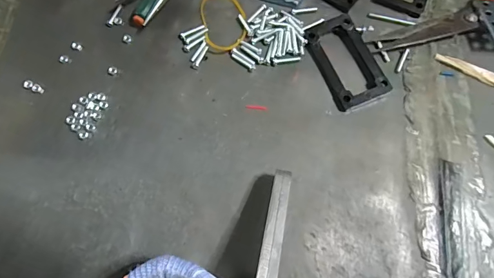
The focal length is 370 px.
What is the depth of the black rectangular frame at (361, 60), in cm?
30.2
